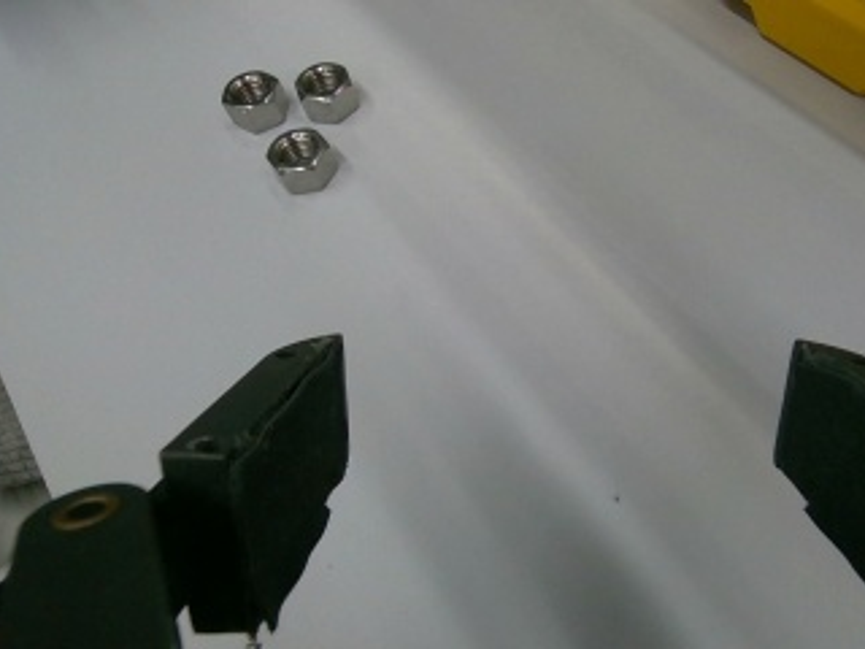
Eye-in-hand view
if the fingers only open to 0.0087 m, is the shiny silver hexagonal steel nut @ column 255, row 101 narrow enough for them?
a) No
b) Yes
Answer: a
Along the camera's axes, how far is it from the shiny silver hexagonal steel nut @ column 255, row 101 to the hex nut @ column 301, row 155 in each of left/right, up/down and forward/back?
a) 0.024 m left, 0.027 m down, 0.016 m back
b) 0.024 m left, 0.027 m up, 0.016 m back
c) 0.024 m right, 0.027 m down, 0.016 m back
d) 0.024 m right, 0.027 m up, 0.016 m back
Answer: c
